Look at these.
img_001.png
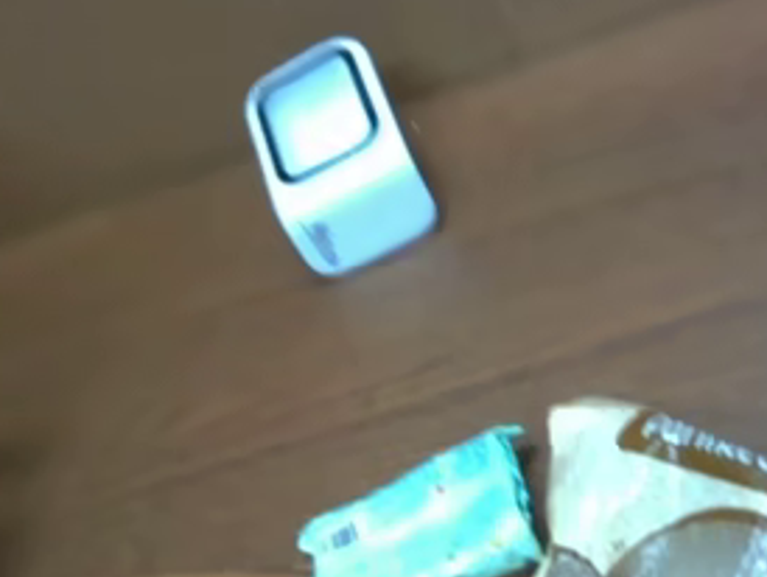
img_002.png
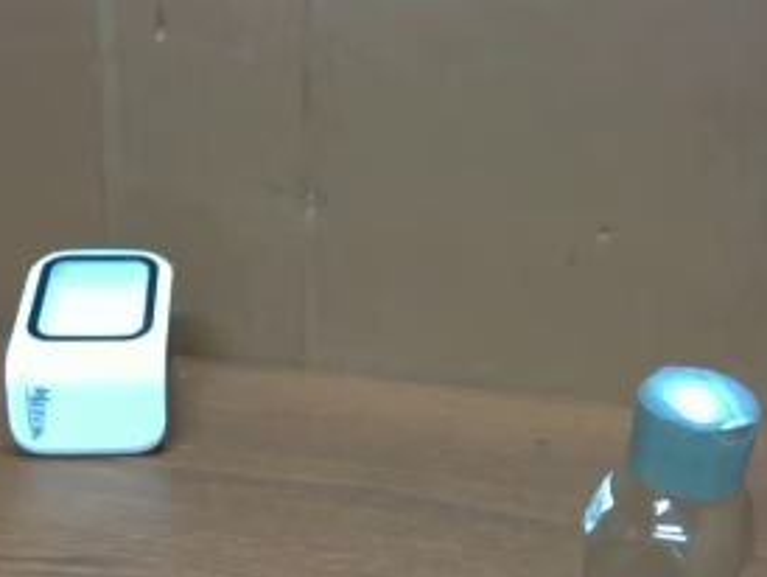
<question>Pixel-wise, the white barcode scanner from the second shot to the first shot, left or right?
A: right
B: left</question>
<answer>A</answer>
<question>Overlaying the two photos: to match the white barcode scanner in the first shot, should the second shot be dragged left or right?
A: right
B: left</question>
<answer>A</answer>
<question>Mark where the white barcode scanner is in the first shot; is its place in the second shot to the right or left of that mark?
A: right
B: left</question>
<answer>B</answer>
